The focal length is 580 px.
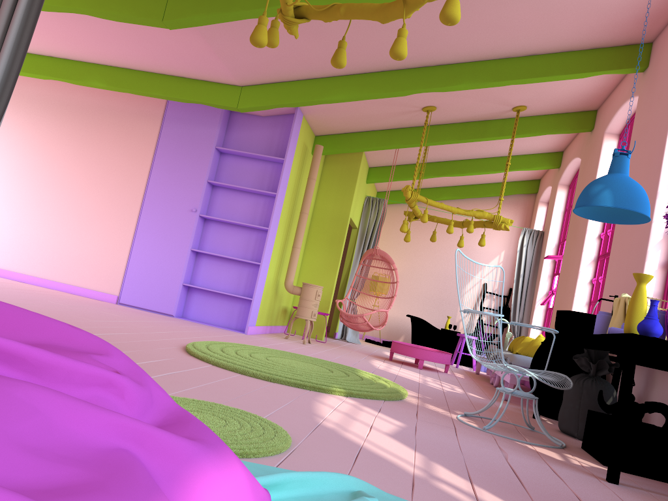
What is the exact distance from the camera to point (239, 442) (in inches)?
86.8

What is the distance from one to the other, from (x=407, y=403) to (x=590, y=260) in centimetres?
424

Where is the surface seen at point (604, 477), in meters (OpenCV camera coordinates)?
(1.51, 1.23, 3.24)

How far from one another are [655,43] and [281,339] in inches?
222

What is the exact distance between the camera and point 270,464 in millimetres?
2124

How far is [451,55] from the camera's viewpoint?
6.39 meters

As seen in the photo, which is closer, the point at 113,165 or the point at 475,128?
the point at 113,165

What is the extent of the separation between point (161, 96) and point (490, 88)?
13.5 feet

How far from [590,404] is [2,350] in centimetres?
444

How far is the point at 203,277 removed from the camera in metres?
7.84

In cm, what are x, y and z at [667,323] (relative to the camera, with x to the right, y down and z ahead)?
(197, 39, 342)

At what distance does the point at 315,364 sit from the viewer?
5235 millimetres

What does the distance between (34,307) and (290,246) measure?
4.03m

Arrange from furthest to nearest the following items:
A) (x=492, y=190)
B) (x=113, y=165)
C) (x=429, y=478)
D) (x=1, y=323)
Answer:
(x=492, y=190), (x=113, y=165), (x=429, y=478), (x=1, y=323)

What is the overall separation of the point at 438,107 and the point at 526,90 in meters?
1.16

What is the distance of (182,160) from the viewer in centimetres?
780

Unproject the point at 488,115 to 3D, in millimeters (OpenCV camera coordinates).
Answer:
(2227, -2032, 8314)

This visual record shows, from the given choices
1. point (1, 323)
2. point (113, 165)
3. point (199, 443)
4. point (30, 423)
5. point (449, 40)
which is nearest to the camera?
point (30, 423)

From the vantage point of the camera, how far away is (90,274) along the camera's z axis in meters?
7.84

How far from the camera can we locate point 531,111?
323 inches

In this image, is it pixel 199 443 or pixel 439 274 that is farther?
pixel 439 274

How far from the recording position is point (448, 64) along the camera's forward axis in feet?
21.7

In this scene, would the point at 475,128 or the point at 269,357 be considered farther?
the point at 475,128
